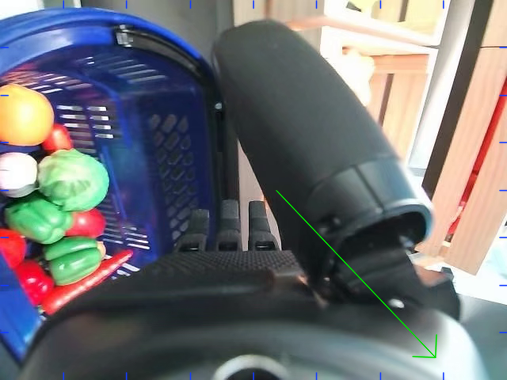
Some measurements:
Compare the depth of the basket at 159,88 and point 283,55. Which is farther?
the basket at 159,88
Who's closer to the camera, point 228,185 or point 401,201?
point 401,201
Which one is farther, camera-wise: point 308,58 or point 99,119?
point 99,119
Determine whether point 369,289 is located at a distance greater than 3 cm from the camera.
yes
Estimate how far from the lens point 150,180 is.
about 42.6 cm
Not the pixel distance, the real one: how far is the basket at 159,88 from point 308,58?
about 30.6 cm
